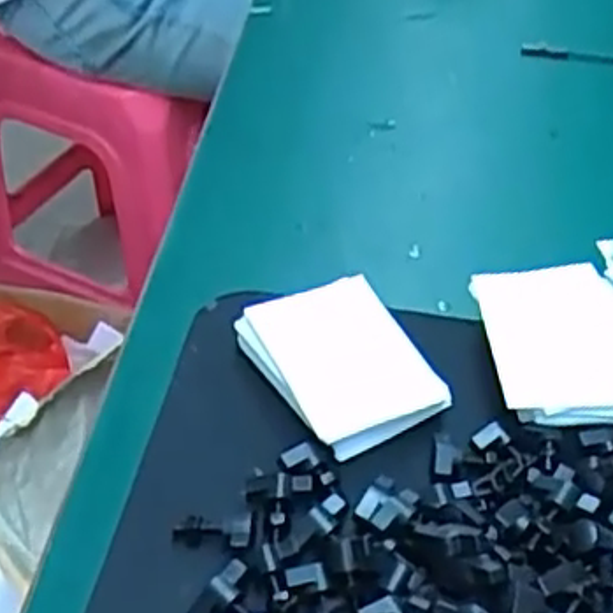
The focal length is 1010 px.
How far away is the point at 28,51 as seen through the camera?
1102mm

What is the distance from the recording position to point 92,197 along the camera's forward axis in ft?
4.981

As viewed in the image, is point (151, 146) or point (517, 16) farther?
point (151, 146)

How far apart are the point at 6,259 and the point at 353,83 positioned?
0.842 metres

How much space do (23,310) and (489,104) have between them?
0.552 meters

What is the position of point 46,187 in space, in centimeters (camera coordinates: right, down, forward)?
(-36.2, -16.6, 143.7)

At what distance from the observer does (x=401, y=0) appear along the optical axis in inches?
27.17

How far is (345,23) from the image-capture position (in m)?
0.656

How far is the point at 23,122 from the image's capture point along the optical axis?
116.2cm

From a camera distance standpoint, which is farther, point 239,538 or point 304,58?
point 304,58

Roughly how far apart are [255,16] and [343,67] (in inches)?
3.98

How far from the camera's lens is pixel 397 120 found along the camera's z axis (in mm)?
603

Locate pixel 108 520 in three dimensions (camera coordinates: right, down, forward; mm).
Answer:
(-77, 84, 393)

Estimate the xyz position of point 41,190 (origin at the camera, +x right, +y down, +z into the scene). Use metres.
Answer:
(-0.374, -0.163, 1.454)

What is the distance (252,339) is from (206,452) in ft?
0.187

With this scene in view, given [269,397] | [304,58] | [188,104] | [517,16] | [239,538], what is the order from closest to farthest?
[239,538], [269,397], [304,58], [517,16], [188,104]

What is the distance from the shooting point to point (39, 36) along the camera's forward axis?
106.5 cm

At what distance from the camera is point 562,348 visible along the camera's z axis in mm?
483

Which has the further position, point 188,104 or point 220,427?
point 188,104

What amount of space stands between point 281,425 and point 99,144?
0.729 metres

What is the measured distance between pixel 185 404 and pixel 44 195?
1049 mm

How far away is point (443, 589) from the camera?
0.333 meters

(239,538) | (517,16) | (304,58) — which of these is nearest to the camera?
(239,538)
